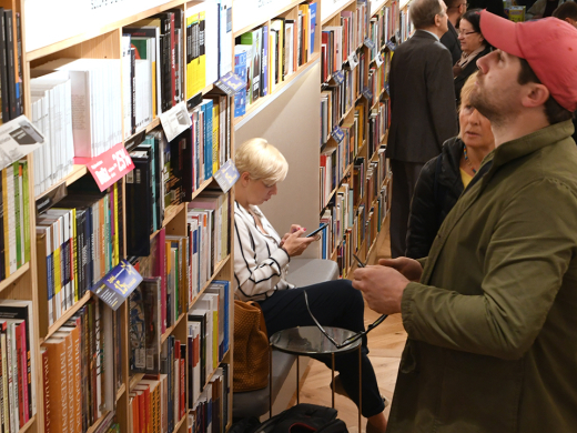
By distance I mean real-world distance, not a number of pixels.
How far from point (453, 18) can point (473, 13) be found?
58.7 inches

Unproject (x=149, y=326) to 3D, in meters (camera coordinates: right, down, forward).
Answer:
(-0.43, 0.34, 3.30)

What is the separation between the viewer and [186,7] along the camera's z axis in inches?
145

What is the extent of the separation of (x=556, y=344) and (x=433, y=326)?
28 cm

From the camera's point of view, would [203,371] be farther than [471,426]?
Yes

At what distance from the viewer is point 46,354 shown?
263 centimetres

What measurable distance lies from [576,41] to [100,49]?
4.38ft

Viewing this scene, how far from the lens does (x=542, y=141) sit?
216 centimetres

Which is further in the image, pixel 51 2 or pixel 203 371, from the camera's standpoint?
pixel 203 371

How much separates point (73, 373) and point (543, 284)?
1272mm

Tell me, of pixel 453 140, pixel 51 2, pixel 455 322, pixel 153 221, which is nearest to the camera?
pixel 455 322

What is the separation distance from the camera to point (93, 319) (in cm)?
292

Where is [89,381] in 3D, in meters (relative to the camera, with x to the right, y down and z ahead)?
(-0.55, 0.45, 2.90)

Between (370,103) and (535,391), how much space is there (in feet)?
20.7

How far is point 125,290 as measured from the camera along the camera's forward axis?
2.98m

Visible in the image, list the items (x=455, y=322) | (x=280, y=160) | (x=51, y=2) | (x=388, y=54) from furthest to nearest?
(x=388, y=54), (x=280, y=160), (x=51, y=2), (x=455, y=322)

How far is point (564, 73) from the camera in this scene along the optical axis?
215cm

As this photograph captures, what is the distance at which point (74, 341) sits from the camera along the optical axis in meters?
2.73

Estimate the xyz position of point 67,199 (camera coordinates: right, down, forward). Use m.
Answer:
(-0.61, -0.05, 2.89)

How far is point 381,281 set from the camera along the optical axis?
2245 mm

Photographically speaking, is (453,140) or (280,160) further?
(280,160)

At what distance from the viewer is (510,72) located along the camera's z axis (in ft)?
7.18

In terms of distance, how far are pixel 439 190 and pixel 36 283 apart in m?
1.81
